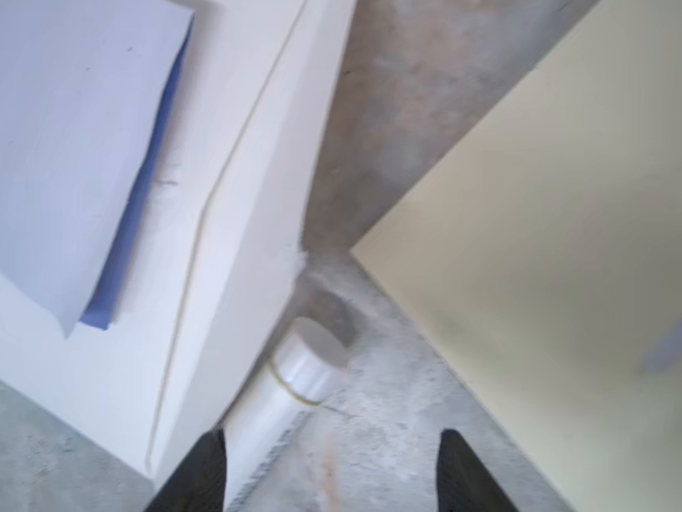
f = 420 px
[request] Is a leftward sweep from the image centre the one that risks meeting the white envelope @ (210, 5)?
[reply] Yes.
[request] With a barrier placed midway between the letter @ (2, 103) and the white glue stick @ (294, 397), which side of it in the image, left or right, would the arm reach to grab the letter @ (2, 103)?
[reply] Left.
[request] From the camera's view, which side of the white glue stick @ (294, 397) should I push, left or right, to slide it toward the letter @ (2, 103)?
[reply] Right.
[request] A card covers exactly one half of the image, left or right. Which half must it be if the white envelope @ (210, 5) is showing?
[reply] Right.
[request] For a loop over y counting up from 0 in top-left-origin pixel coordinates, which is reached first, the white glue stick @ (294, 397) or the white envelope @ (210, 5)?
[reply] The white envelope.
